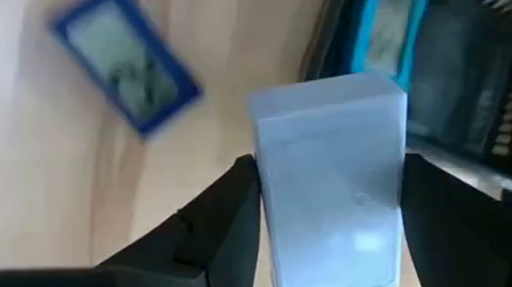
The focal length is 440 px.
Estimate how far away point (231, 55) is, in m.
0.212
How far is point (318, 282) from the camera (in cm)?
11.1
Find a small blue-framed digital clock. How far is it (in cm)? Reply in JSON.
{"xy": [106, 34], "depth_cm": 18.2}
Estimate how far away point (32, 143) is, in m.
0.184
